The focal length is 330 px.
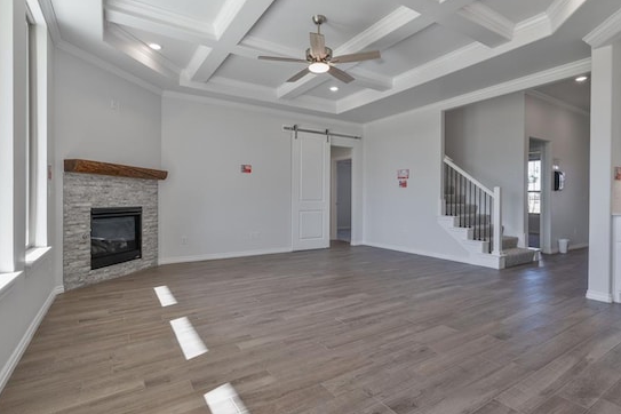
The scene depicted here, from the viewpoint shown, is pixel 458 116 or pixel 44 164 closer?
pixel 44 164

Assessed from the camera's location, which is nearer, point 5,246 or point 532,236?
point 5,246

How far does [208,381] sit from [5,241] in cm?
165

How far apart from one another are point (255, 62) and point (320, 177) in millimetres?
3125

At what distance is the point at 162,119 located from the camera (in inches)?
227

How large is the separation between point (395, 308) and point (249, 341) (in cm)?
158

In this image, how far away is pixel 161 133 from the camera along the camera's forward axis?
5.76 metres

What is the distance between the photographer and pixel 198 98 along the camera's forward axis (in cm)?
606

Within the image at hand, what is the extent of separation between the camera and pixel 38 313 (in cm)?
309

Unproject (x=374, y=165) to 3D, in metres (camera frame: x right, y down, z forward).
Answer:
(1.54, -1.00, 7.93)

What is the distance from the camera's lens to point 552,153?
22.6 ft

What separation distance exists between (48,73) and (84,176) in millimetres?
1257

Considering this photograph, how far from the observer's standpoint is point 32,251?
323cm

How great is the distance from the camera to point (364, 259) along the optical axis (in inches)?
248

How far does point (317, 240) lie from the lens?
24.8 feet

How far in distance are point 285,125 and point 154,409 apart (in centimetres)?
596

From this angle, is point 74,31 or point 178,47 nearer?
point 74,31

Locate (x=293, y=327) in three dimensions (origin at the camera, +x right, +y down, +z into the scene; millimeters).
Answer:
(-151, 1077, 2994)

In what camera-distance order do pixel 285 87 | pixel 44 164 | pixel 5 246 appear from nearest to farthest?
pixel 5 246 → pixel 44 164 → pixel 285 87

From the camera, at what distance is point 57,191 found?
3961 mm

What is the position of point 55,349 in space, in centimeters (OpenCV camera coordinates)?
(-193, 108, 258)

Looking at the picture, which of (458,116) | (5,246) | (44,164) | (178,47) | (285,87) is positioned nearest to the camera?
(5,246)

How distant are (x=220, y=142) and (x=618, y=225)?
593cm
